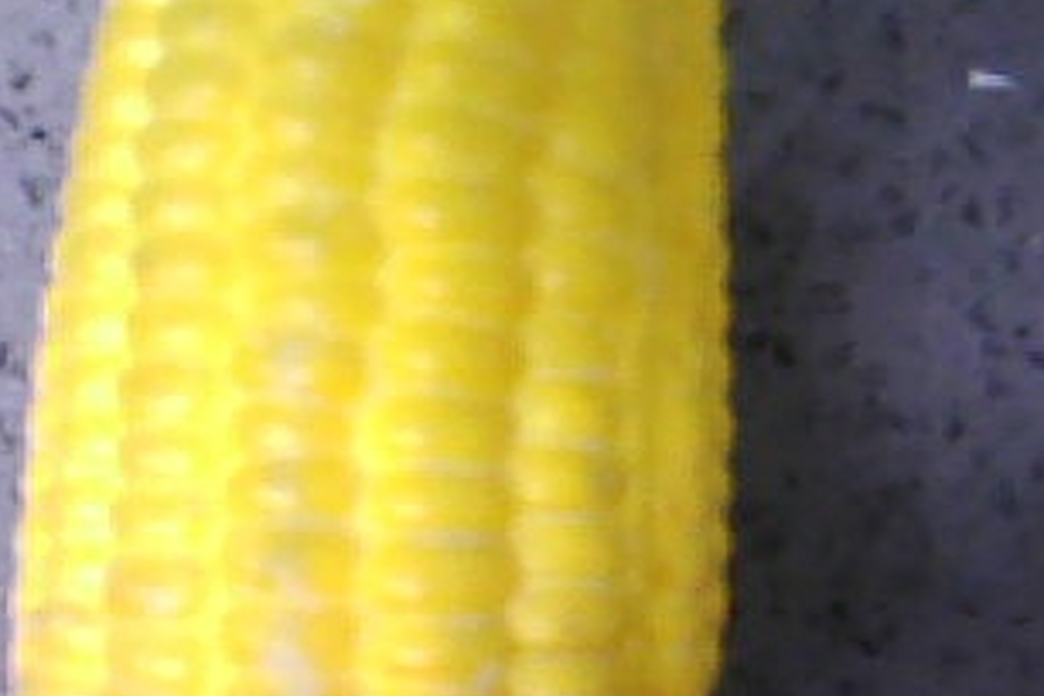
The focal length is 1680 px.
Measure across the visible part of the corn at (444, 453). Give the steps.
True size: about 4.4 cm
Edges: (31, 441), (730, 462)
Size in the image = sqrt((730 - 31)^2 + (462 - 441)^2) = 699 px
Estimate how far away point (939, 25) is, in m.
0.136
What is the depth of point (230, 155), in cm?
9.5
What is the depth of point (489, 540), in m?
0.091
